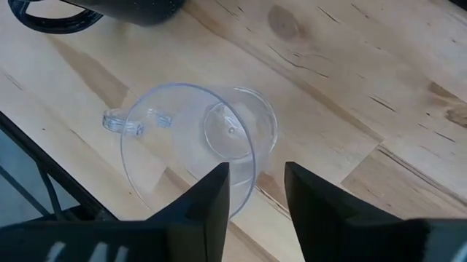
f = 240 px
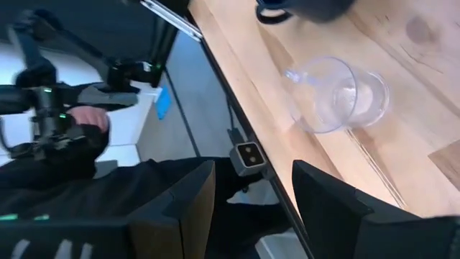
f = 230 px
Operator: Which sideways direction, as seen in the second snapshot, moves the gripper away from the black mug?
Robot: Left
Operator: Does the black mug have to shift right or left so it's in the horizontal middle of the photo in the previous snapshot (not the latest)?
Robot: Right
